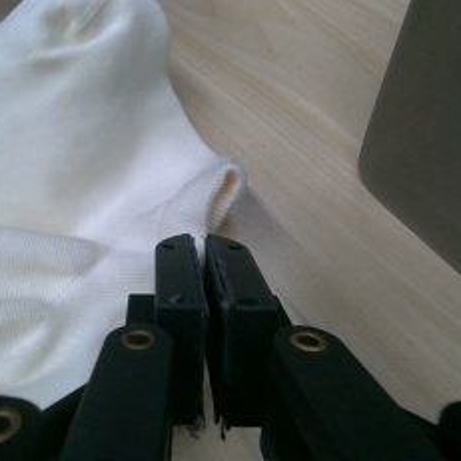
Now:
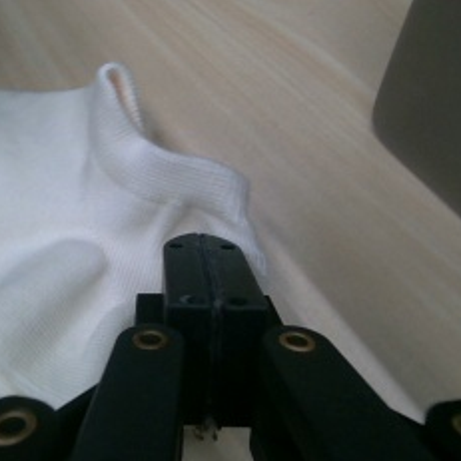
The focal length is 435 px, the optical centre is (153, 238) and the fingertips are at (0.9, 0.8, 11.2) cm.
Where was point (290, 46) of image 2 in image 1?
[279, 99]
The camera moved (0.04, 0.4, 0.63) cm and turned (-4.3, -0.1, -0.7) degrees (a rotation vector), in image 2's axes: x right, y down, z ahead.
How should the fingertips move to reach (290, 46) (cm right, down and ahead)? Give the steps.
Match in image 1: (279, 99)
Lens distortion: small
Without the rotation = (279, 99) rotated by (4.3, 0.1, 0.7) degrees = (285, 64)
Shift in y = 64 - 46 = 18 px
Pixels from centre = 64 - 238 = -174 px
Depth = (focal length * move down - pixels from centre * move ahead) / shift = (435 * 0.4 - (-174) * 0.63) / 18 = (174 - (-109.62)) / 18 = 283.62 / 18 = 15.8 cm
Right of the camera = (x - centre x) * depth / focal length = (290 - 153) * 15.8 / 435 = 5.0 cm
Down from the camera = (y - centre y) * depth / focal length = (46 - 238) * 15.8 / 435 = -7.0 cm
Offset = (right, down, depth) - fingertips = (5.0, -7.0, 15.8) - (0.9, 0.8, 11.2) = (4.1, -7.8, 4.6) cm
Between the fingers? no
